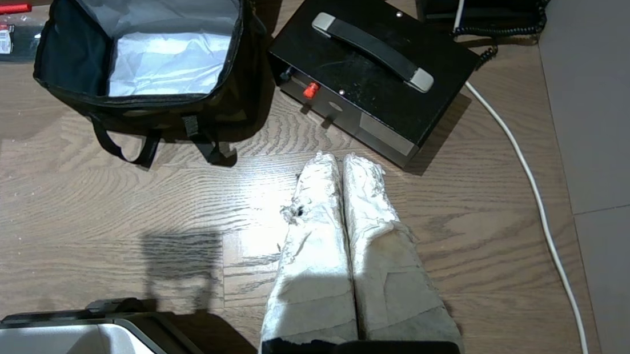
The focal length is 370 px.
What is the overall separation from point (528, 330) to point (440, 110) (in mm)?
384

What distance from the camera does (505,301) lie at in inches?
23.38

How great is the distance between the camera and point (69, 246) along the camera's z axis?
0.640 metres

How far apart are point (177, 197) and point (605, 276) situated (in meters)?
0.703

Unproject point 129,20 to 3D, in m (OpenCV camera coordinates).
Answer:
(-0.344, -0.290, 0.680)

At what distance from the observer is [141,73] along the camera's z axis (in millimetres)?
705

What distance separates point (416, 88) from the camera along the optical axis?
0.527 m

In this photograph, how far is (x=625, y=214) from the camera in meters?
0.516

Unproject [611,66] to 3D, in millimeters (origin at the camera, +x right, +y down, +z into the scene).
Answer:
(414, -154, 523)

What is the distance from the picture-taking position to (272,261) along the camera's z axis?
24.69 inches

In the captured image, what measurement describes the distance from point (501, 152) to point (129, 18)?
708 mm

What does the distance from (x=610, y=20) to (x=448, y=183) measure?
31.3 cm

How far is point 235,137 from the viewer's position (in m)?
0.676

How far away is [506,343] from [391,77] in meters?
0.458

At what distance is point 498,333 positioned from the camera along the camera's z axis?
58.7cm

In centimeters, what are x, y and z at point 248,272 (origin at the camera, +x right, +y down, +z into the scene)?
(-11.4, 16.3, 62.4)

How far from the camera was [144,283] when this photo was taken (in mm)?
623

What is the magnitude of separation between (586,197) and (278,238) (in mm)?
499
